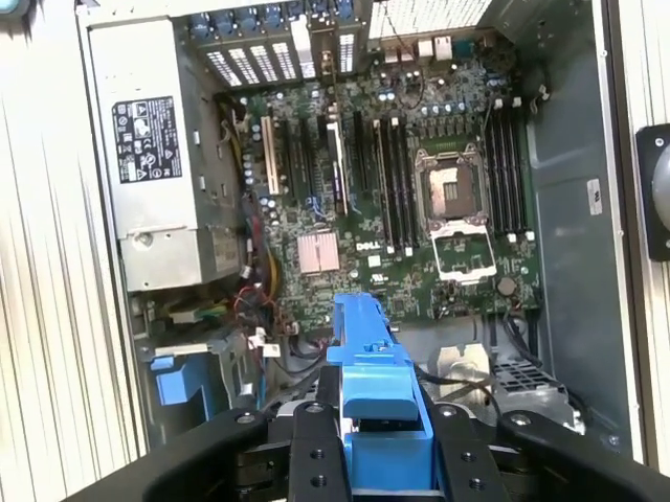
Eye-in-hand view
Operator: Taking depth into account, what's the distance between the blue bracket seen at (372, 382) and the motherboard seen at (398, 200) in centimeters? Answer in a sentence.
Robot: It comes to 38.1 cm.
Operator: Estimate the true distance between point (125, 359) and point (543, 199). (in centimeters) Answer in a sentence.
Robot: I'd say 44.4 cm.
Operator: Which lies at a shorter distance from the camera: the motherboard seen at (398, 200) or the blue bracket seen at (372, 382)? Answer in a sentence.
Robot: The blue bracket is closer.
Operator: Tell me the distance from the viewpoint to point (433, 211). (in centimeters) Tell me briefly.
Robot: 47.4 cm, roughly.
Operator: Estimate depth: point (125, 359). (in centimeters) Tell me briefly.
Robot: 33.9 cm from the camera.
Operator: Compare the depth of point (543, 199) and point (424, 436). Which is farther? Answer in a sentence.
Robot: It's point (543, 199).
